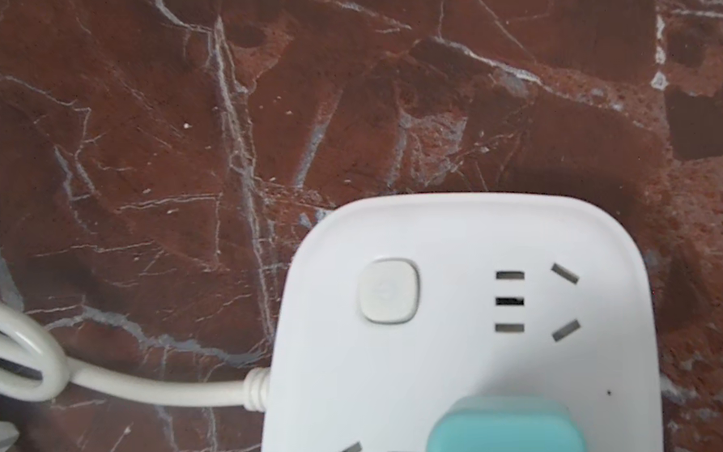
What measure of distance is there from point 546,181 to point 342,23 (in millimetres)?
96

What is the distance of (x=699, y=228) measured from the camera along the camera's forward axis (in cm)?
15.2

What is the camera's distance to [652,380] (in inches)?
4.76

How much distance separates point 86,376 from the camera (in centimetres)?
19.3

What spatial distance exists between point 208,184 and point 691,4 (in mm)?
180

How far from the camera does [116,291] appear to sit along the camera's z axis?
0.680ft

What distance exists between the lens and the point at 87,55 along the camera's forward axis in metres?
0.24

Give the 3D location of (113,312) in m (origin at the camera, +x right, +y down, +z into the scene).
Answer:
(-0.076, 0.026, 0.205)

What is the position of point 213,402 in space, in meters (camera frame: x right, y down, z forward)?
(-0.041, 0.049, 0.181)

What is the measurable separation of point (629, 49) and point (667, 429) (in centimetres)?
11.8

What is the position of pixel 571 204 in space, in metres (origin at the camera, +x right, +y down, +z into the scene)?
(0.057, -0.005, 0.139)

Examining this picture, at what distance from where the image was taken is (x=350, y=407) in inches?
5.57

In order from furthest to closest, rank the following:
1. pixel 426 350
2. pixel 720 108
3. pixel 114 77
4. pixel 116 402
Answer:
1. pixel 114 77
2. pixel 116 402
3. pixel 720 108
4. pixel 426 350

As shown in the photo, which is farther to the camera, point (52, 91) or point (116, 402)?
point (52, 91)

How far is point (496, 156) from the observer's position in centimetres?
17.9

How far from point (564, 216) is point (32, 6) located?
0.748ft

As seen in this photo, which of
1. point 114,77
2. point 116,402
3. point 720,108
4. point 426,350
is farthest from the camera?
point 114,77

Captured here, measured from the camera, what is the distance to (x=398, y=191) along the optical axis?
186 mm

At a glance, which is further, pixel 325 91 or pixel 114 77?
pixel 114 77

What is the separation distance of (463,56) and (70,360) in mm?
154

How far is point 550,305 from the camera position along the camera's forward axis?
0.433 feet

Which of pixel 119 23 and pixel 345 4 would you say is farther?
pixel 119 23

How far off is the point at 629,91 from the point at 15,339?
20.2 centimetres
